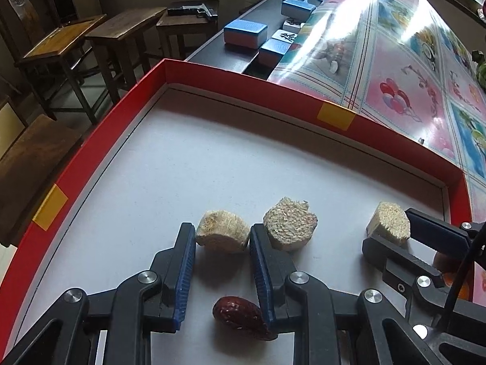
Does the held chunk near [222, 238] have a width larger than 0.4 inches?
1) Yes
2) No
1
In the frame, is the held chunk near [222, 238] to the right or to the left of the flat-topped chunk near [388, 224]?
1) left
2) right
1
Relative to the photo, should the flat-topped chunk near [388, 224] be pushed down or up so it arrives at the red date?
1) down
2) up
1
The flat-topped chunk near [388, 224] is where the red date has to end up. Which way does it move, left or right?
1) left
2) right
2
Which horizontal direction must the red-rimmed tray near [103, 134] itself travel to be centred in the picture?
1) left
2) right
2
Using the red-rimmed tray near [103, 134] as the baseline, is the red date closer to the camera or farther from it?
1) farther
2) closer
2
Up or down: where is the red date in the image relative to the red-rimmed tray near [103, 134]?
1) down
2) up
1
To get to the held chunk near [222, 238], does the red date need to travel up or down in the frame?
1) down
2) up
2
